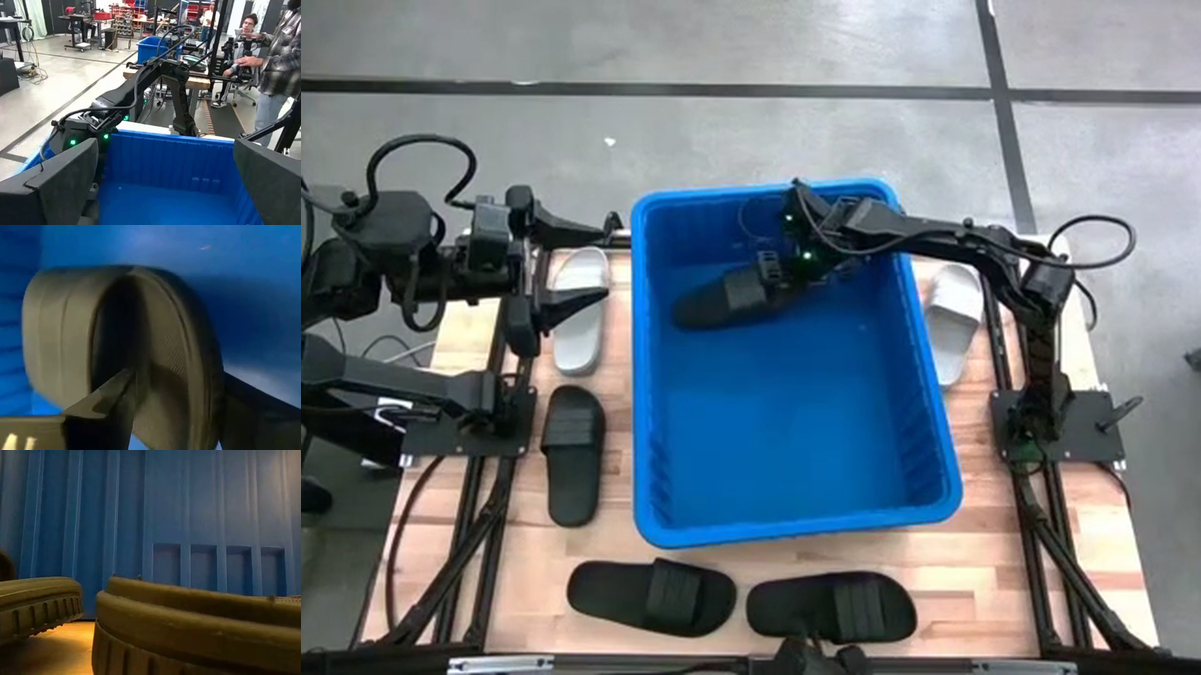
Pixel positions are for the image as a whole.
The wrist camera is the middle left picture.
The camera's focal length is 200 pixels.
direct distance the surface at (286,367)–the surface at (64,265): 25.0 cm
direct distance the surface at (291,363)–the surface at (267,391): 2.8 cm
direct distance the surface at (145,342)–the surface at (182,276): 9.8 cm
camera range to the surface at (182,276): 18.0 cm
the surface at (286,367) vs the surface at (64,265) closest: the surface at (286,367)
